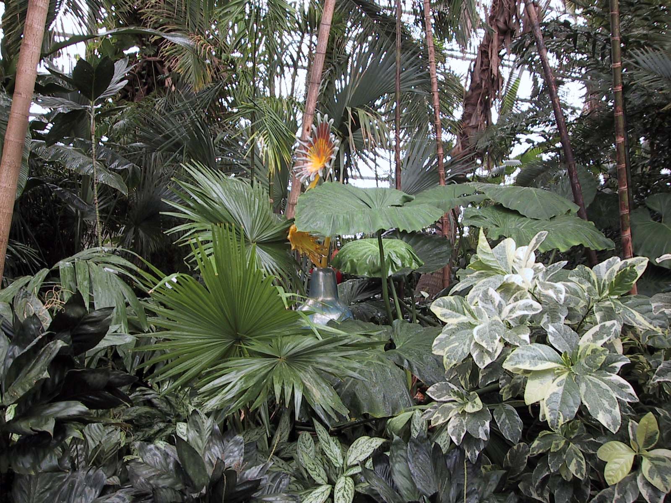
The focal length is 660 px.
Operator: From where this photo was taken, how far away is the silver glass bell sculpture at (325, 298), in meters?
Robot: about 3.671 m
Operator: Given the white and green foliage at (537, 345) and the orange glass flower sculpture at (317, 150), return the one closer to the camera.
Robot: the white and green foliage
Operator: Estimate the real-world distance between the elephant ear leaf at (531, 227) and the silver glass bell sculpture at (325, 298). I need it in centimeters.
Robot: about 131.5 cm
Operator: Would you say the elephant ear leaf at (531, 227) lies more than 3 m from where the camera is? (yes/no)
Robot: yes
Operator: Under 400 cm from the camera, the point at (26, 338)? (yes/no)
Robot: yes
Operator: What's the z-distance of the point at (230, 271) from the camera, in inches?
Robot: about 112.6 in
